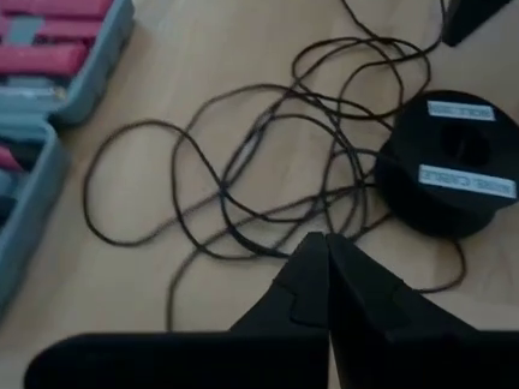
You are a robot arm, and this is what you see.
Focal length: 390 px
Not the length, the width: how wide is the small black spool at <454, 163> in cm? Leave out the unit.
6.1
